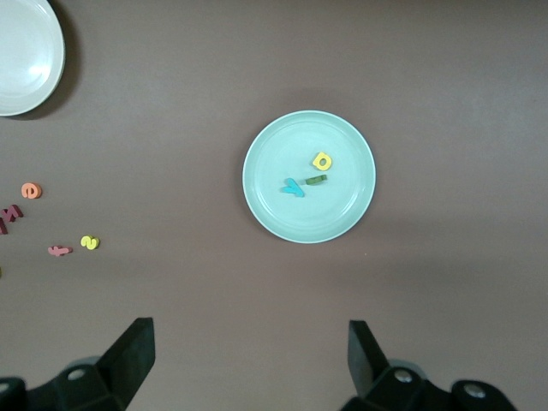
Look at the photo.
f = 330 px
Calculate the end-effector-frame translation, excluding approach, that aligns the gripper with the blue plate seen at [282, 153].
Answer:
right: 2.5 cm, up: 10.0 cm
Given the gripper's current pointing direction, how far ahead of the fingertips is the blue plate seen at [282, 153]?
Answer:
35.5 cm
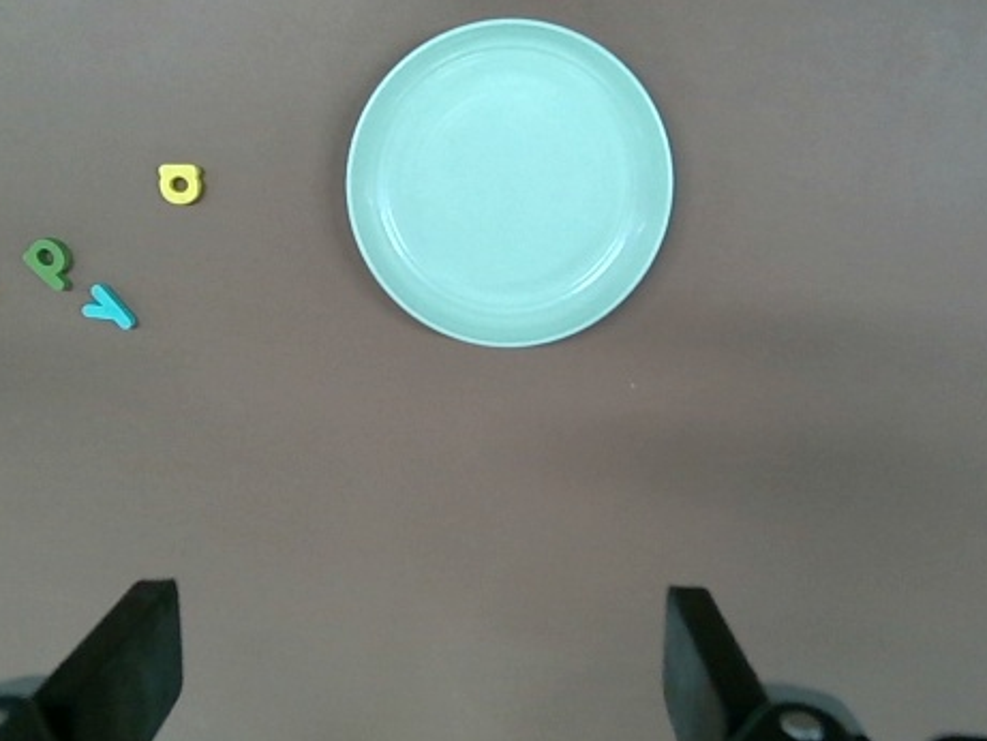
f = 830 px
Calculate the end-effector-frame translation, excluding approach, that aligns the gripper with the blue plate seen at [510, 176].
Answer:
right: 3.0 cm, up: 9.7 cm
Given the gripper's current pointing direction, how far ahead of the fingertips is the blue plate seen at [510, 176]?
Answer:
37.0 cm
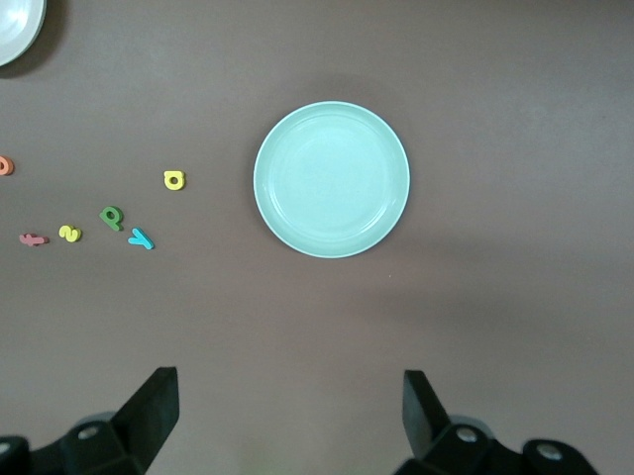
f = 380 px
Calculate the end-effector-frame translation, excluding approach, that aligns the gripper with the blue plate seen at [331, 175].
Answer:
right: 3.0 cm, up: 10.3 cm
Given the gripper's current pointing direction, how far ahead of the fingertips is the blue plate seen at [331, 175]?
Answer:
35.4 cm
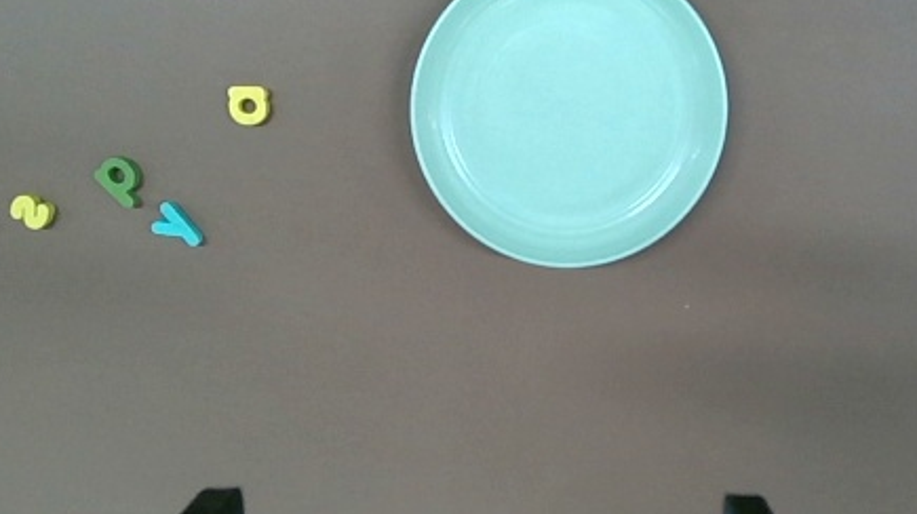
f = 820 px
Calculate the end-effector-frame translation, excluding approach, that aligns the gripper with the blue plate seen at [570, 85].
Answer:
right: 3.1 cm, up: 10.1 cm
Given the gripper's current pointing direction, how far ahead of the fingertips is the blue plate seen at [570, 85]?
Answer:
37.5 cm
